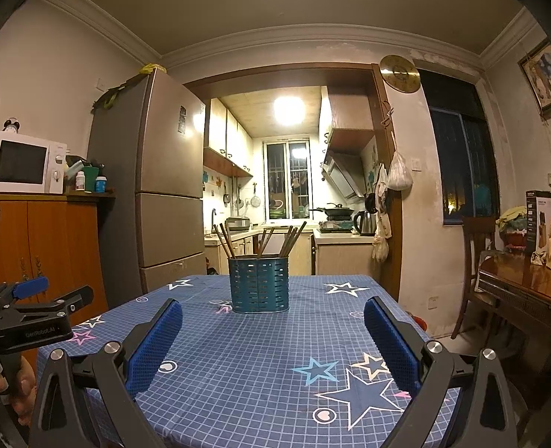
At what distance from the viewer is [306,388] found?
0.815 ft

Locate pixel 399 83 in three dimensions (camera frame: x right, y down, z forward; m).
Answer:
(0.951, -1.083, 1.314)

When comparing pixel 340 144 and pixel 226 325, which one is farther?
pixel 340 144

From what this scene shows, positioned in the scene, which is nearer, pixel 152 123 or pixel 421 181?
pixel 152 123

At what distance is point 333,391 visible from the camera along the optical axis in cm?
23.5

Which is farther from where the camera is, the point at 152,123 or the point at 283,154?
the point at 283,154

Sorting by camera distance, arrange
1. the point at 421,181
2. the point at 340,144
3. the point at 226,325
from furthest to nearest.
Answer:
the point at 340,144
the point at 421,181
the point at 226,325

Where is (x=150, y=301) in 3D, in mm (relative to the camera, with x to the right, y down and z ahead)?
(-384, 235, 595)

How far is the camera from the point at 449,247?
51.24 inches

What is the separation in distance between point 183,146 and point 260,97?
1.529 metres

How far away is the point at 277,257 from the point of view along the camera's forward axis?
540mm

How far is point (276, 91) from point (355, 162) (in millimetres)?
1158

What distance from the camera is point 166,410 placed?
187 millimetres

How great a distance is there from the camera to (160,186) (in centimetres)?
102.8

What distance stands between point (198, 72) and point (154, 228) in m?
1.453

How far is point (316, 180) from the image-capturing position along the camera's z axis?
3.655 metres

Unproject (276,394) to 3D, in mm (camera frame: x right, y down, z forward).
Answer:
(3, 224, 240)

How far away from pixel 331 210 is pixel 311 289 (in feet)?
5.645

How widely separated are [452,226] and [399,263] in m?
0.520

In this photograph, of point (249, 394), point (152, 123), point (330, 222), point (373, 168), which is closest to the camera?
point (249, 394)

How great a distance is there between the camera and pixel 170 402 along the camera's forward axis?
20.4cm

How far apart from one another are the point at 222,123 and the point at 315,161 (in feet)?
6.002

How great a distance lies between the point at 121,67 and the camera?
1.180m
